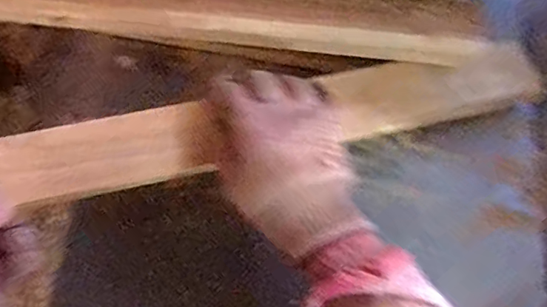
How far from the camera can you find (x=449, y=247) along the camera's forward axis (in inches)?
18.81

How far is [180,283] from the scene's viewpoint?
0.432m

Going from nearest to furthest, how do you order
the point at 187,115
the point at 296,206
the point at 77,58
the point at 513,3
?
the point at 296,206
the point at 187,115
the point at 513,3
the point at 77,58

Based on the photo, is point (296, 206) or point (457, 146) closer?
point (296, 206)

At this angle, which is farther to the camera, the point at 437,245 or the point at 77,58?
the point at 77,58

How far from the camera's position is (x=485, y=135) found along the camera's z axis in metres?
0.522

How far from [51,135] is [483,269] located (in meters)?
0.387

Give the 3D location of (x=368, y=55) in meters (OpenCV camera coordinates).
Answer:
(0.090, -0.092, 0.497)

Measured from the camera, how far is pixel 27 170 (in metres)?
0.405

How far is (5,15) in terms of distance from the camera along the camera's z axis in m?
0.500

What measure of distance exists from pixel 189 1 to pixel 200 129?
15.3 cm

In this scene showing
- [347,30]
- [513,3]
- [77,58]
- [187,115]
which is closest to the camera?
[187,115]

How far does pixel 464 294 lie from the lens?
1.502 ft

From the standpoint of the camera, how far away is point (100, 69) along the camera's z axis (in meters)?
1.310

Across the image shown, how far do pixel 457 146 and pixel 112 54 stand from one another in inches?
40.47

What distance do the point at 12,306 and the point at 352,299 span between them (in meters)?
0.253

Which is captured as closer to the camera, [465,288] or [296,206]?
[296,206]

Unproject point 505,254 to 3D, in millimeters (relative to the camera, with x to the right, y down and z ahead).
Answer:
(209, 91, 477)

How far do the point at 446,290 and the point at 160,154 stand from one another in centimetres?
27.2

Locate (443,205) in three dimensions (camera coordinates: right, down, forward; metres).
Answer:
(0.159, 0.049, 0.495)

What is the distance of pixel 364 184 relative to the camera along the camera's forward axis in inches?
19.29

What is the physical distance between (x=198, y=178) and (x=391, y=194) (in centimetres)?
18.4

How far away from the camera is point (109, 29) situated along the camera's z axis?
0.507 m
